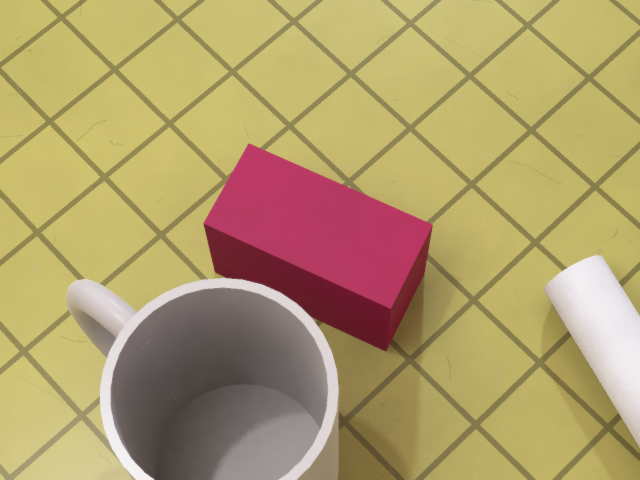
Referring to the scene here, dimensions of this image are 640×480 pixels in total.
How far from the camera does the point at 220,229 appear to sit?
473 millimetres

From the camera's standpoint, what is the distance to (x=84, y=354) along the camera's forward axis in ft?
1.664

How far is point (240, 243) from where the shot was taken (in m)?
0.474

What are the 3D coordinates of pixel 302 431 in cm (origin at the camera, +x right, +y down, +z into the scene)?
(-0.6, 6.9, 49.1)

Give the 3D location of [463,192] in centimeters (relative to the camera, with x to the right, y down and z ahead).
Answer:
(5.6, -1.9, 53.0)

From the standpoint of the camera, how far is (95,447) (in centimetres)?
49.4

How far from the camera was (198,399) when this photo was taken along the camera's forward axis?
49.6 centimetres

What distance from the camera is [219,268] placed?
511 mm

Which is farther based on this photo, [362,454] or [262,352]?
[362,454]

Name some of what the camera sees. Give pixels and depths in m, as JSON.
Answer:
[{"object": "block", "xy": [318, 245], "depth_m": 0.470}]

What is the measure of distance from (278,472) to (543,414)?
9.9 cm

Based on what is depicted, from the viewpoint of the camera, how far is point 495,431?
0.494 meters

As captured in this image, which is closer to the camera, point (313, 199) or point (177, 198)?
point (313, 199)

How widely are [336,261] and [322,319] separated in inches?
1.81

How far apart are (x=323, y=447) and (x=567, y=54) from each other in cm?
23.8

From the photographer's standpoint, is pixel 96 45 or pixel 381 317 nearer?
pixel 381 317

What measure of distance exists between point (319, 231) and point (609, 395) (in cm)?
12.0

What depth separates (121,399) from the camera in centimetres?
40.9
